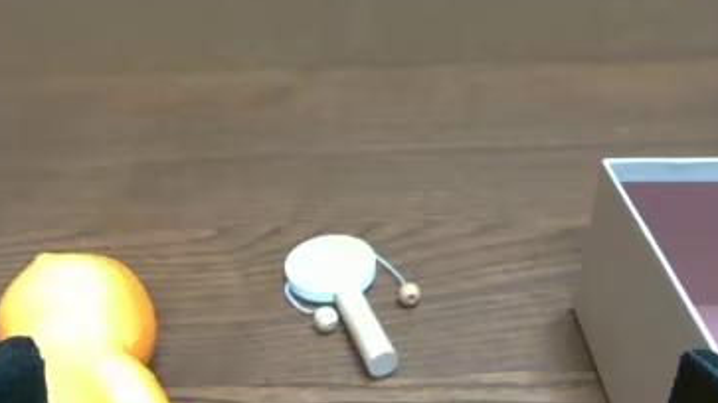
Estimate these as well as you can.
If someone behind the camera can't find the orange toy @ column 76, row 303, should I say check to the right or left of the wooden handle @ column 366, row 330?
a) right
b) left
b
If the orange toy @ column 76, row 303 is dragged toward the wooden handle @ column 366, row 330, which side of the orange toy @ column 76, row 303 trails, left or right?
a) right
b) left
b
